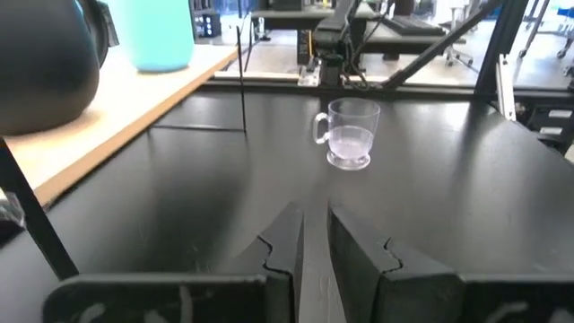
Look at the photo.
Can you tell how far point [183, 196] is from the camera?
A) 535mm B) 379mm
B) 379mm
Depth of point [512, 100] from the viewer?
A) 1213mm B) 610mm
B) 610mm
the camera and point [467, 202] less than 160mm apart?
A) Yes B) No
B) No
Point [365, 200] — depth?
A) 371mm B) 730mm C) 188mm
A) 371mm
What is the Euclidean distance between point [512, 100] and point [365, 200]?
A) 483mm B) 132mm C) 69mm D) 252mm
A) 483mm
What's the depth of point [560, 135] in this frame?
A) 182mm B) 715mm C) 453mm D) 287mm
B) 715mm
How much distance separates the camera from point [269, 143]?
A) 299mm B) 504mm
B) 504mm
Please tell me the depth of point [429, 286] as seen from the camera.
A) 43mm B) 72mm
A) 43mm
